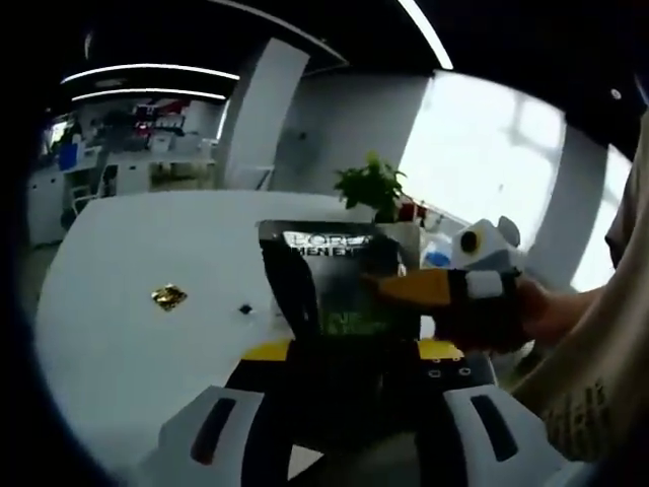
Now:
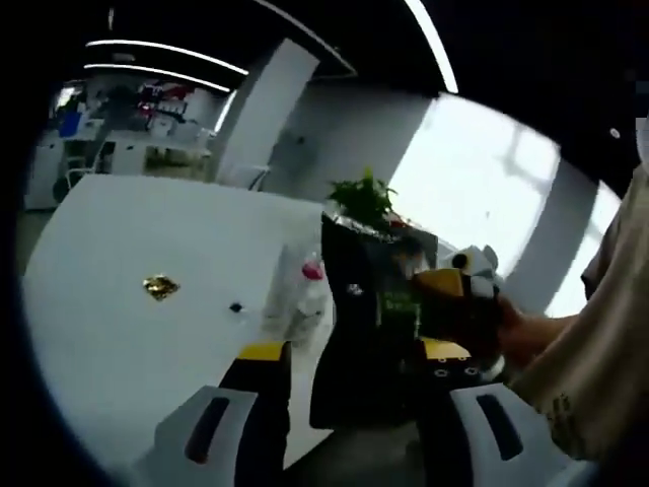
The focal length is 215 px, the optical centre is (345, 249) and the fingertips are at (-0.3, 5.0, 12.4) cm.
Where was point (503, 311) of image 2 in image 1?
[525, 295]
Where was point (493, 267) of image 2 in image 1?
[510, 243]
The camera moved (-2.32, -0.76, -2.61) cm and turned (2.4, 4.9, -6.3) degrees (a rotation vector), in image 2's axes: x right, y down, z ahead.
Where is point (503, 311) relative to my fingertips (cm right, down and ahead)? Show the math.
Same point in image 1: (525, 295)
Lens distortion: too large to triangulate
Depth by eye ≈ 21.6 cm
Right of the camera ≈ 20.6 cm
Down from the camera ≈ 8.1 cm
From the fingertips = (right, down, depth) − fingertips = (20.6, 8.1, 21.6) − (-0.3, 5.0, 12.4) = (20.9, 3.1, 9.2) cm
Between the fingers? no
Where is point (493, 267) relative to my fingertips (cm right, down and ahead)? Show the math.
Same point in image 1: (510, 243)
Lens distortion: too large to triangulate
Depth by eye ≈ 24.4 cm
Right of the camera ≈ 20.2 cm
Down from the camera ≈ 2.4 cm
From the fingertips = (right, down, depth) − fingertips = (20.2, 2.4, 24.4) − (-0.3, 5.0, 12.4) = (20.5, -2.6, 12.0) cm
Between the fingers? no
